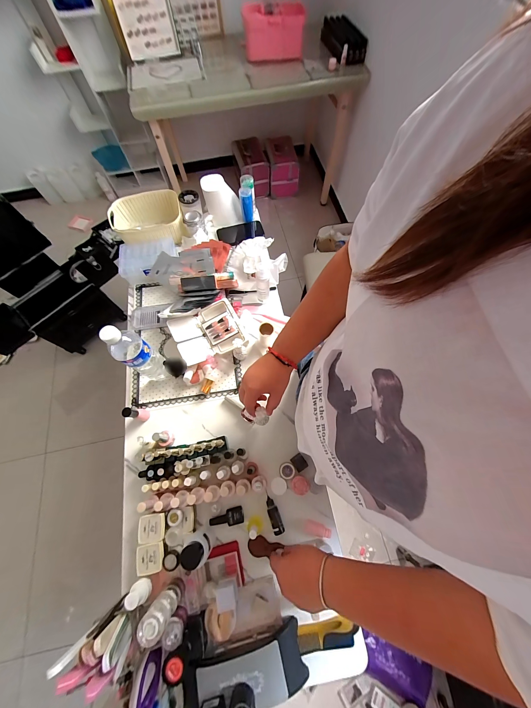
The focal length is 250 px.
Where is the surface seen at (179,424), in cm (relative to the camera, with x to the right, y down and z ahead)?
(-20.9, 17.2, 60.4)

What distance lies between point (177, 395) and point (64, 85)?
205.9cm

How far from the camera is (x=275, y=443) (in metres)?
0.57

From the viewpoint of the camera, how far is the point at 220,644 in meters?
0.44

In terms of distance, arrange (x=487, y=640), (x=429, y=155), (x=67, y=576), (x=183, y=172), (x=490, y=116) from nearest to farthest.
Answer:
(x=490, y=116), (x=429, y=155), (x=487, y=640), (x=67, y=576), (x=183, y=172)

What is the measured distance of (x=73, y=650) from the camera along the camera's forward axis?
0.34m

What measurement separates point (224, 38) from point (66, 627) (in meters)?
3.06

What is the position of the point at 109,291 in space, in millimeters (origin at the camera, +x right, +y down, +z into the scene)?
(-904, -363, 1437)

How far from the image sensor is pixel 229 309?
65.9cm

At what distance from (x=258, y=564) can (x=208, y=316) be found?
1.885 ft

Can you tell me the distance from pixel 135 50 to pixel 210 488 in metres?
2.22

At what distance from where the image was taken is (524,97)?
5.59 inches

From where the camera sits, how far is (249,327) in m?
0.69

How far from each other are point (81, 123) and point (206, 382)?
6.956 ft

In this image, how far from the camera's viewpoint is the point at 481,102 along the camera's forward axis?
15.8 centimetres

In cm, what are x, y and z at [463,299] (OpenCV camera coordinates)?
(12.7, -3.5, 15.9)

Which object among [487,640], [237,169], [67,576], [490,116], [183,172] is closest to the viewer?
[490,116]

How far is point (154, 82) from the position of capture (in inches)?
48.69

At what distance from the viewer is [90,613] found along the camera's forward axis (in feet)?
3.50

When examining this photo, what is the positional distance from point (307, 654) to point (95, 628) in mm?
360

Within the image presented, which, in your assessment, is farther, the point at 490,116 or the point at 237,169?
the point at 237,169

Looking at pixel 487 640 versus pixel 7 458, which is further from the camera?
pixel 7 458

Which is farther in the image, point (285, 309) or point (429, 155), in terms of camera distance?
point (285, 309)
